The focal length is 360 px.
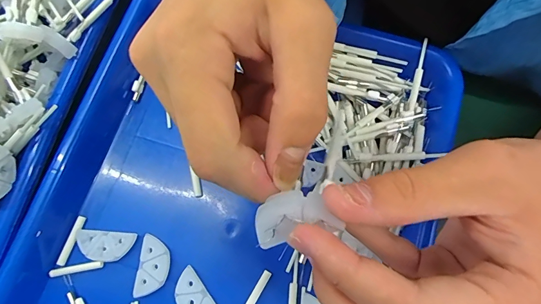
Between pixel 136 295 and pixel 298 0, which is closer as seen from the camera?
pixel 298 0

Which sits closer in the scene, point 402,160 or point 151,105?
point 402,160

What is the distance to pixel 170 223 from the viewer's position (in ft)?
0.823

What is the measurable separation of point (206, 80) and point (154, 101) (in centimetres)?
16.5

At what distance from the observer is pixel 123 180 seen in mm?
263

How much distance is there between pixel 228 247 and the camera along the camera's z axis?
0.811ft

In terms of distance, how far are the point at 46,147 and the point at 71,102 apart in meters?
0.035

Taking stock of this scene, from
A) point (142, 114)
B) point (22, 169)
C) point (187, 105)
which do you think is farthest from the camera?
point (142, 114)

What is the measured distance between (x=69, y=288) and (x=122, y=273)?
36 mm

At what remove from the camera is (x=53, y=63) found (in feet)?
0.856

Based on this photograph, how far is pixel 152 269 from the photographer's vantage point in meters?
0.239

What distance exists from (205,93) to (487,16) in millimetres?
180

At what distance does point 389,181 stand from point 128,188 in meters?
0.198

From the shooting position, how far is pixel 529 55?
0.218 m

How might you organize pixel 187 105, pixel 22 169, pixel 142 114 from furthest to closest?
pixel 142 114
pixel 22 169
pixel 187 105

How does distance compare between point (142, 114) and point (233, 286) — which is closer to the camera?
point (233, 286)

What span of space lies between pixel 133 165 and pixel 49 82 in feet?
0.265

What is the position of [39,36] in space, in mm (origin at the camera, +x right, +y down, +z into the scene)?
(-151, -75, 235)

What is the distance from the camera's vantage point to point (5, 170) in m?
0.222

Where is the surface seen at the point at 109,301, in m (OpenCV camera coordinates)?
(-0.106, 0.098, 0.237)

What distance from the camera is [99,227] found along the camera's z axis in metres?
0.250

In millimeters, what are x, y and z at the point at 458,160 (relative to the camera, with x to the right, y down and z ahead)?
(67, 3, 129)

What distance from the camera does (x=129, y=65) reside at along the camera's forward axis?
27.4 centimetres
